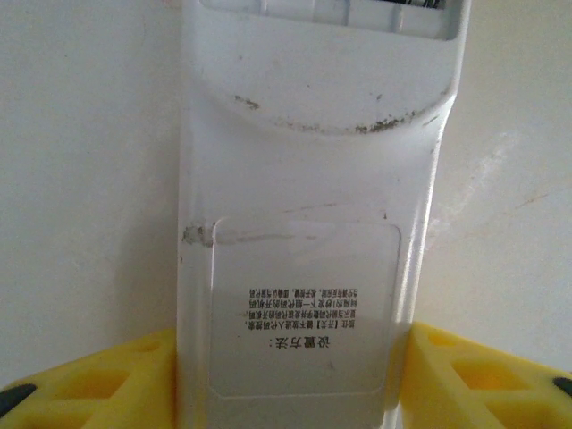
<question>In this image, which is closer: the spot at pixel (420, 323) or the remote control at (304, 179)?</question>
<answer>the remote control at (304, 179)</answer>
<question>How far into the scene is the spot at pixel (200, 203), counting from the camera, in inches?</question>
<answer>2.6 inches</answer>
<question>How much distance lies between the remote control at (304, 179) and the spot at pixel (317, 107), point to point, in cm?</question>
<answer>1.3 centimetres</answer>
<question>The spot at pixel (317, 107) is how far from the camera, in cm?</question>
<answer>6.4 centimetres</answer>
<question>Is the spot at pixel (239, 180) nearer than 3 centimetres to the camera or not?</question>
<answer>no</answer>
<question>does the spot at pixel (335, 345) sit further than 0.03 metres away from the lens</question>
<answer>yes</answer>
